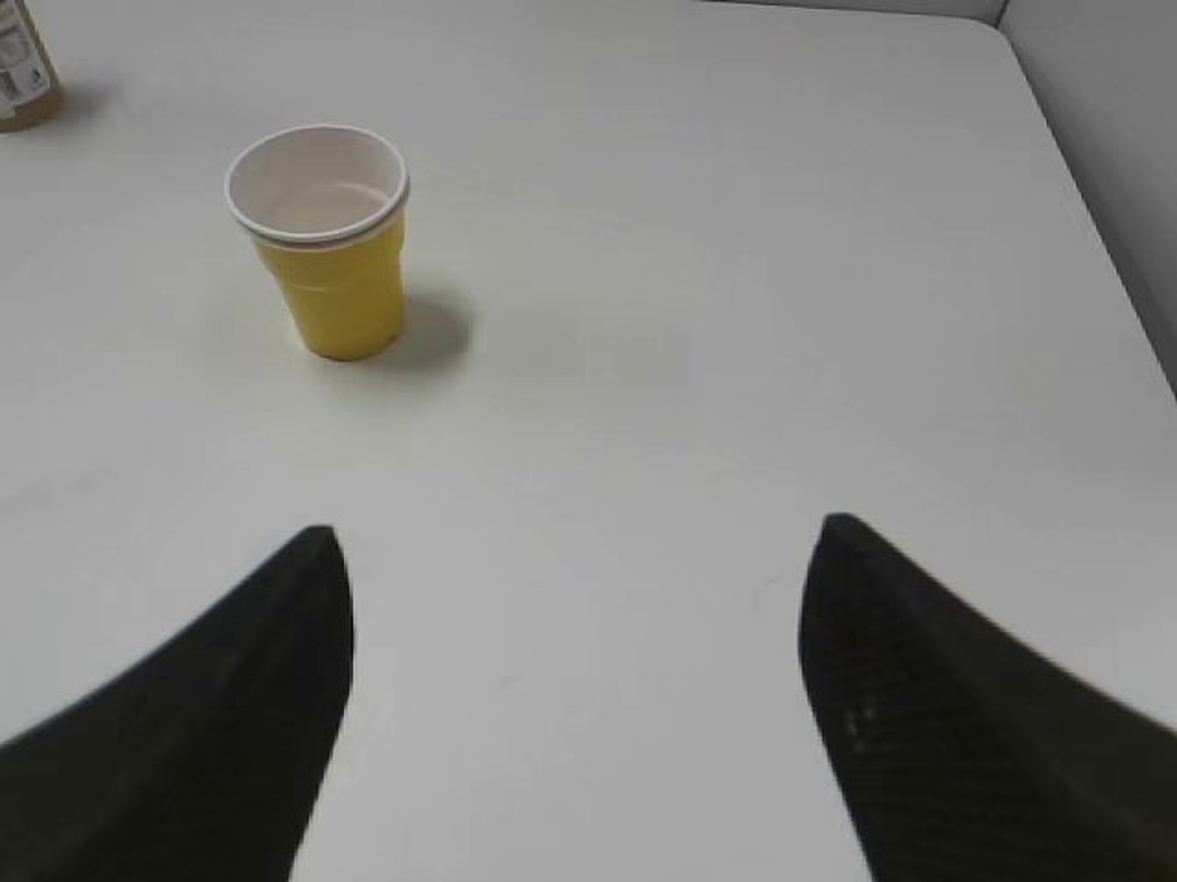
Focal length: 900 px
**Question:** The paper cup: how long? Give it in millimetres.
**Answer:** Lengthwise, the paper cup comes in at around 97 mm.

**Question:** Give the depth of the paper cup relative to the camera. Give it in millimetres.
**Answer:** The distance from the camera to the paper cup is 403 mm.

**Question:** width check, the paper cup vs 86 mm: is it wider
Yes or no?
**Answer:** no

